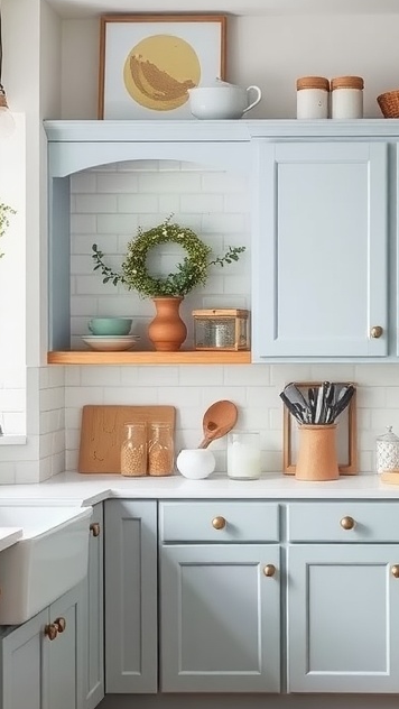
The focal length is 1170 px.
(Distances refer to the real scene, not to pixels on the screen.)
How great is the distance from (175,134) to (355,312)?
3.24ft

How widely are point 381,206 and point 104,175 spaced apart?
3.89 ft

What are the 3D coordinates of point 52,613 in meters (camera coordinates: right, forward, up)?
(-0.45, 3.58, -0.79)

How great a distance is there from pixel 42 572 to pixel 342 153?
2035 mm

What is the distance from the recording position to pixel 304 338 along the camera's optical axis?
14.5 feet

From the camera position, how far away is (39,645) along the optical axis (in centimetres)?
345

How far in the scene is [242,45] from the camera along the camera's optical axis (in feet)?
15.6

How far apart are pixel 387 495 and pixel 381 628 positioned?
490 mm

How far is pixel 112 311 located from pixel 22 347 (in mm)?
476

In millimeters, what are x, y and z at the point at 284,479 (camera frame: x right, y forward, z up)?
(332, 4573, -491)

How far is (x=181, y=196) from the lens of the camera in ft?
15.9

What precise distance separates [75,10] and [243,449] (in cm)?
187

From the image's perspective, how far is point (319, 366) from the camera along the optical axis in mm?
4773

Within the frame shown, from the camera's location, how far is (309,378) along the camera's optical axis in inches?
189

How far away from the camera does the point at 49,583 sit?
132 inches

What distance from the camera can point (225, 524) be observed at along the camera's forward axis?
4252 mm

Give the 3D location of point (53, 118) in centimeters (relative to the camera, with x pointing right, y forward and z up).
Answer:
(-59, 473, 95)

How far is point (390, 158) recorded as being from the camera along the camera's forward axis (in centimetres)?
441
